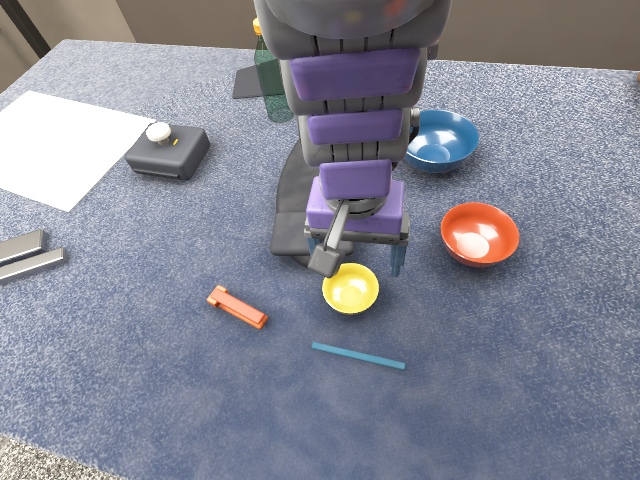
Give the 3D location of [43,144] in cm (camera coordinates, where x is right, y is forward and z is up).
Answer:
(-61.8, 85.1, 21.3)

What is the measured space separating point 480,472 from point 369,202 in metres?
0.342

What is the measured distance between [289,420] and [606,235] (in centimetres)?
54.8

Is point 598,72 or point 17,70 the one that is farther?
point 17,70

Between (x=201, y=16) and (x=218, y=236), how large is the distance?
1.341 m

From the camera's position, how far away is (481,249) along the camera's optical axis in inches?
23.24

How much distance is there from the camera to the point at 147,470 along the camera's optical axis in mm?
469

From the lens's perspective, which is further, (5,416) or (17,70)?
(17,70)

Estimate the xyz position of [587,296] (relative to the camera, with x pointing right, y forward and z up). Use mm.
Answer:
(378, 539, -80)

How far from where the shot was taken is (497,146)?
0.720 meters

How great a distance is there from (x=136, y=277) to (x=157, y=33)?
1519 millimetres

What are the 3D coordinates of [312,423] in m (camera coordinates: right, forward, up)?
(-0.009, 0.481, -0.231)

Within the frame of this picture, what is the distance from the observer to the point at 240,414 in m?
0.495

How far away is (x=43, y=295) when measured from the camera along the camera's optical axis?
62.9cm

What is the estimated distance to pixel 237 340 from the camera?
55.2cm

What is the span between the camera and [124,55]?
1.049 m

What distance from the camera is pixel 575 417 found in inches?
17.98

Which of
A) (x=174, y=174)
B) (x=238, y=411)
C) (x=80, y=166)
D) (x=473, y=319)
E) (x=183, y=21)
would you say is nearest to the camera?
(x=238, y=411)

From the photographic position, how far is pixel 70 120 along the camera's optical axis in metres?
0.893

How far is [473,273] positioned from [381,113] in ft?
1.317

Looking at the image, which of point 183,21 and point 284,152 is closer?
point 284,152

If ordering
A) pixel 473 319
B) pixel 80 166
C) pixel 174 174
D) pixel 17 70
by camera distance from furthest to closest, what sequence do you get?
pixel 17 70
pixel 80 166
pixel 174 174
pixel 473 319

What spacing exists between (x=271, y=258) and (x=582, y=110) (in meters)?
0.675
